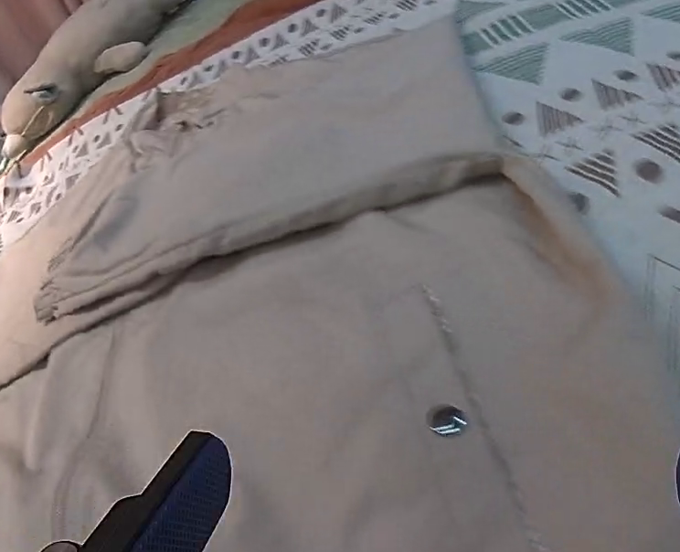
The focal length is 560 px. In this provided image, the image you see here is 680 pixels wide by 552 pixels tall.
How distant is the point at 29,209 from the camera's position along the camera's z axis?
841 mm

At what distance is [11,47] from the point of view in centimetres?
162.5

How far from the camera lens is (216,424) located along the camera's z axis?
0.329 m

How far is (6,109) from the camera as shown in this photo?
4.218 ft

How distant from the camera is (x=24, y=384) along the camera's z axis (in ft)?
1.539

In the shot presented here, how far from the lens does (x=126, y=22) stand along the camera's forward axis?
1401 mm

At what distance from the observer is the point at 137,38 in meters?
1.436

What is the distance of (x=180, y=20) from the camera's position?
1.426 meters
